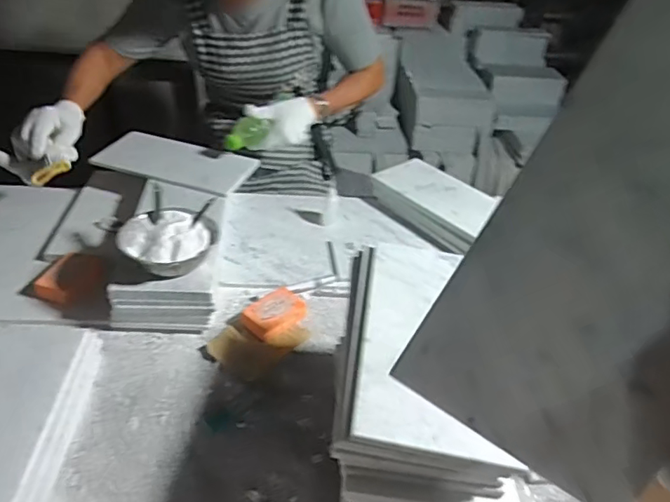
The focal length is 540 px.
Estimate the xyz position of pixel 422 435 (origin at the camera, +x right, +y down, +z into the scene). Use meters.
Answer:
(0.076, 0.162, 0.481)

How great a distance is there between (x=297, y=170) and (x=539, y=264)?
1071mm

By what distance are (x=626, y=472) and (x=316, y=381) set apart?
526mm

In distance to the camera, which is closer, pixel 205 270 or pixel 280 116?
pixel 205 270

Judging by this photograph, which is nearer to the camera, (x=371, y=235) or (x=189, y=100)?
(x=371, y=235)

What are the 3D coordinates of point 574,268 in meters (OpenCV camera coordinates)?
(0.137, 0.010, 0.319)

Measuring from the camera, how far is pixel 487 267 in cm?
32.6

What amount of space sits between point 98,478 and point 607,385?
56.9 cm

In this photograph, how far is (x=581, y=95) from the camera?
0.327 m

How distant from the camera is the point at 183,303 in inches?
31.81

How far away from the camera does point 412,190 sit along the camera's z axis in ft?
3.800

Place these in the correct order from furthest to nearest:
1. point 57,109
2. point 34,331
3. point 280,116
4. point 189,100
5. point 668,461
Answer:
point 189,100, point 280,116, point 57,109, point 34,331, point 668,461

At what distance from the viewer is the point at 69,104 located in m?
1.003

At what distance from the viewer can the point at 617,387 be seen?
1.028 feet

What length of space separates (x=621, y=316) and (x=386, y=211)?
2.917 ft

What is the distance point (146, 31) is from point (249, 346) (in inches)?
30.40

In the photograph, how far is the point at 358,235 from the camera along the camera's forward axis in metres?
1.083

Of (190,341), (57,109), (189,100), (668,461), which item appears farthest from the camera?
(189,100)

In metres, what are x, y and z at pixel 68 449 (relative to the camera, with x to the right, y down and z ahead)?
(-0.323, 0.240, 0.636)

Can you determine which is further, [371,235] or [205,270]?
[371,235]

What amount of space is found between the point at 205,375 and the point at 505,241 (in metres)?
0.569

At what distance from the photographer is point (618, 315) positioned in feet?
1.037

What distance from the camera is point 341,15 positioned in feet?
3.827
